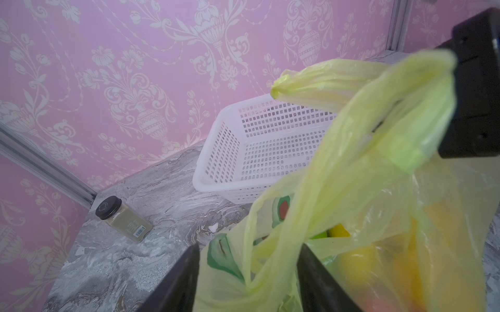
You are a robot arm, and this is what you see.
Along the line the hand is pointing, how far ahead of the fingertips does the white perforated basket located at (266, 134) lie?
About 0.392m

Right or left: which way to slide the gripper toward the white perforated basket?
Right

How far left or right should I steer the arm to line up with the bottle?
Left by 0.253m

Estimate how much forward motion is left before the fingertips come level with the bottle.
About 0.194m

